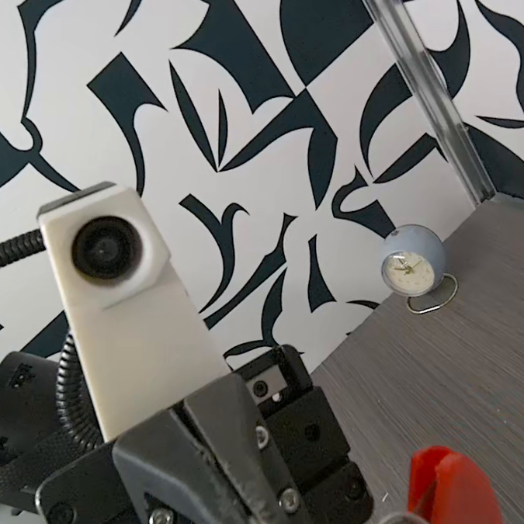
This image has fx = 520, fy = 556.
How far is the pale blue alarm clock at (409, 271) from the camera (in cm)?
67.8
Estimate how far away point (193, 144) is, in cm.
68.6
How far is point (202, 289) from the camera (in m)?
0.748
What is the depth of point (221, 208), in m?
0.725
